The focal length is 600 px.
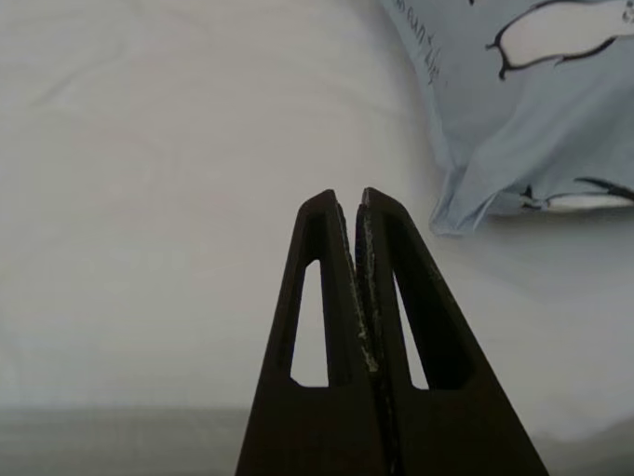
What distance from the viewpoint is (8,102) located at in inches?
24.07

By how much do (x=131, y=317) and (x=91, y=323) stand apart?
0.028 m

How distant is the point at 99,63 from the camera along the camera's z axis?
0.671 m

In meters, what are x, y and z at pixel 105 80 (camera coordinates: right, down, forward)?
(-0.229, -0.171, 0.643)

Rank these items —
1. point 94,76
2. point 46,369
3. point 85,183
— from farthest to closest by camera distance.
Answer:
1. point 94,76
2. point 85,183
3. point 46,369

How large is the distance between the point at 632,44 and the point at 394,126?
0.230 m

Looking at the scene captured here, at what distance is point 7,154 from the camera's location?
21.55 inches

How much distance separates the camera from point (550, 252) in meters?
0.466

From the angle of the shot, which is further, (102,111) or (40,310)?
(102,111)

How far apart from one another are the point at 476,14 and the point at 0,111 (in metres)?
0.468

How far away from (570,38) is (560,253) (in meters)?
0.160

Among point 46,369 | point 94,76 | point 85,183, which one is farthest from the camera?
point 94,76

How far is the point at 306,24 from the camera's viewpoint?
2.436 ft

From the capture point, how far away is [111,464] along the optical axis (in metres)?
0.403

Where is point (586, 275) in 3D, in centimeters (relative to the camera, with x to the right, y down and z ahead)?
(20.4, 2.8, 45.3)

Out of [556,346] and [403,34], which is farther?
[403,34]

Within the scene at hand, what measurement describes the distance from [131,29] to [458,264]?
515 millimetres

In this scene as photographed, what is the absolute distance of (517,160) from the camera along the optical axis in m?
0.385

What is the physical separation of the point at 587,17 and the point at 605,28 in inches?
0.65

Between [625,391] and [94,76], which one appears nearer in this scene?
[625,391]

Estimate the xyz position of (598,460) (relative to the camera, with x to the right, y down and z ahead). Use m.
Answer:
(0.199, 0.157, 0.424)

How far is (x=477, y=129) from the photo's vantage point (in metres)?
0.420

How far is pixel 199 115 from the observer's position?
596 mm
